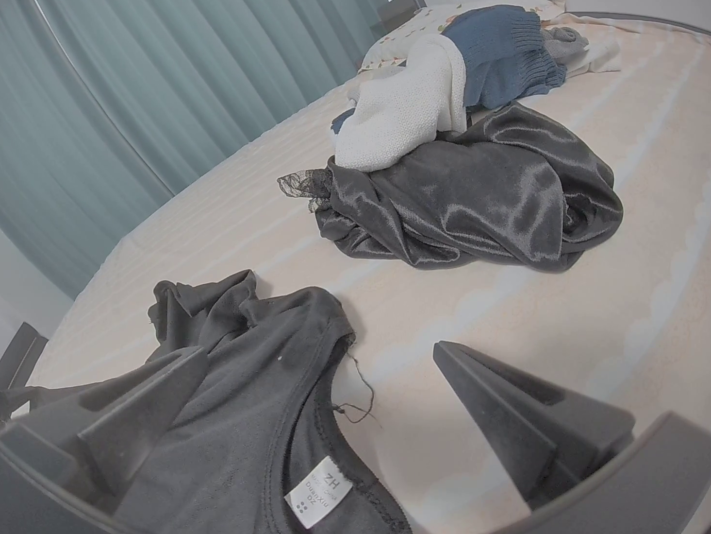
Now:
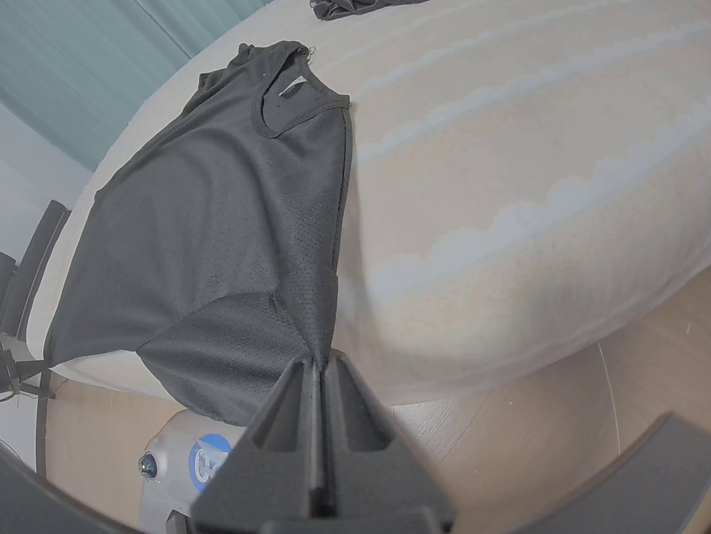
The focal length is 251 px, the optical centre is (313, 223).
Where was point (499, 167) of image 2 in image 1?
out of view
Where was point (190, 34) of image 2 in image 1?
[173, 168]
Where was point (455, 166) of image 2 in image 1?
out of view
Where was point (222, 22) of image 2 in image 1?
[204, 156]
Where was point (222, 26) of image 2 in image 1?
[205, 161]
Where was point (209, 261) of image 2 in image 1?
out of view
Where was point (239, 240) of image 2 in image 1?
out of view
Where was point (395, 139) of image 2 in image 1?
out of view
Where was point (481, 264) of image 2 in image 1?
out of view
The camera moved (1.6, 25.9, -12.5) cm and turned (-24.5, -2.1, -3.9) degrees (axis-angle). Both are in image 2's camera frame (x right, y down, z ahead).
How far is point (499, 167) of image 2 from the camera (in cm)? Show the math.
Same point in image 1: out of view, so can't triangulate
Estimated depth ~ 10.1 cm
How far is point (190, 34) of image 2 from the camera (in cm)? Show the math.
Same point in image 1: (173, 168)
Lens distortion: too large to triangulate
Estimated depth ~ 125.9 cm
